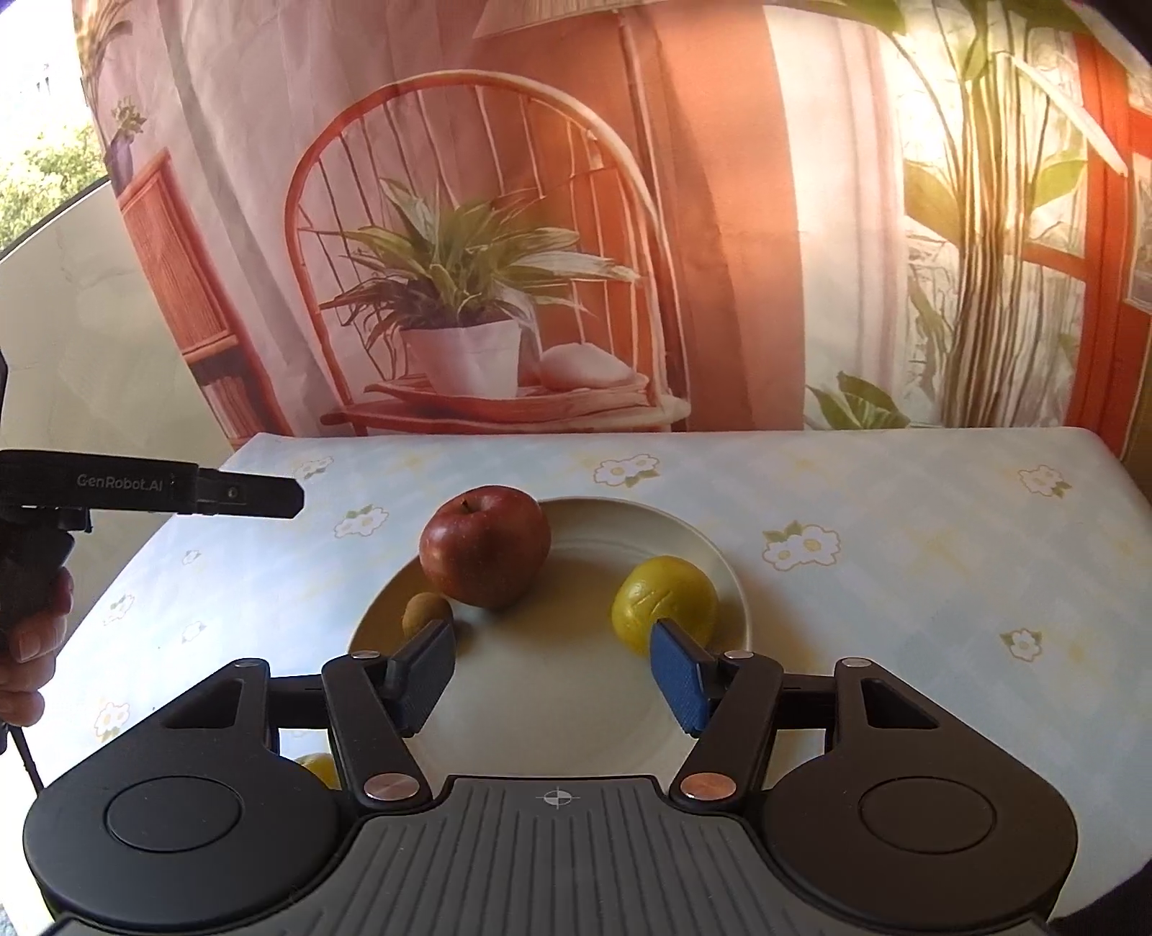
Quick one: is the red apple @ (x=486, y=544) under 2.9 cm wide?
No.
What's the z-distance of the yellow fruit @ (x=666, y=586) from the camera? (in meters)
About 0.221 m.
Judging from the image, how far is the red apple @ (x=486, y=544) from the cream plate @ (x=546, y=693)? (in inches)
That's roughly 3.0 in.
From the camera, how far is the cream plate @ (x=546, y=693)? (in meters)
I'd estimate 0.244 m.
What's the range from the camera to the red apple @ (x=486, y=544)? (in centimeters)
That's 25.9 cm.
